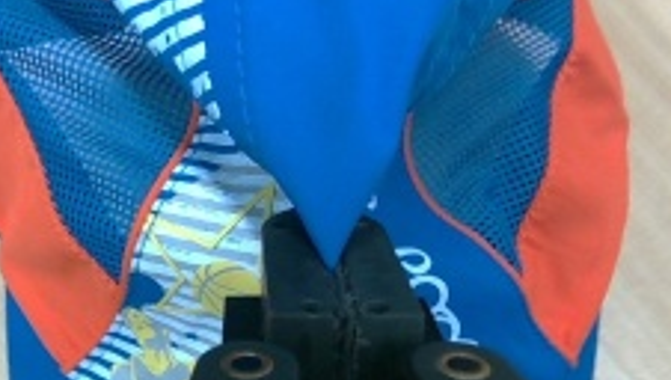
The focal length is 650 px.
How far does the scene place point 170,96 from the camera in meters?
0.121

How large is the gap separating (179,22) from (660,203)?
0.186 meters

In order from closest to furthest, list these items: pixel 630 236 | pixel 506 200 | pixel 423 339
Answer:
pixel 423 339 → pixel 506 200 → pixel 630 236

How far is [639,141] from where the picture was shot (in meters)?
0.230

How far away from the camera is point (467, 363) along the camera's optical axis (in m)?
0.076

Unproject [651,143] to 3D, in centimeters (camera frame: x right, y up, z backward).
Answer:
(10.5, 1.5, -23.0)

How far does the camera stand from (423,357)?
75 millimetres

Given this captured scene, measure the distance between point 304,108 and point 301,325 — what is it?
35 mm

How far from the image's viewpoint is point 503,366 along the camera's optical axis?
75 mm

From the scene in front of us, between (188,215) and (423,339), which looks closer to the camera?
(423,339)

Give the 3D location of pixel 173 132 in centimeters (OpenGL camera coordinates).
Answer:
(-3.1, 1.1, -12.2)

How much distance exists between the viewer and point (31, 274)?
0.134 metres

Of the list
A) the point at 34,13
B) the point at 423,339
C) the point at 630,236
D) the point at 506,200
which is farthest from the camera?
the point at 630,236

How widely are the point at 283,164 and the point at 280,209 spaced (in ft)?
0.090

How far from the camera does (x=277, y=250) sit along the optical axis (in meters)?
0.098

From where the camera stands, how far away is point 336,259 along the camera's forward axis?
0.314 ft

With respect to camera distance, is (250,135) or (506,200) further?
(506,200)

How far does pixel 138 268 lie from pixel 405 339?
0.066 meters

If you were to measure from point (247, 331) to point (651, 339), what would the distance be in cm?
17.3

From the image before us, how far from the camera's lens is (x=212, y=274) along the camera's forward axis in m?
0.124

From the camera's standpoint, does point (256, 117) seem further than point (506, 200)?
No

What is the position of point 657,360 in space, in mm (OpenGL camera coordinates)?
(102, -55, -215)

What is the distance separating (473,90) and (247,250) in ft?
0.194
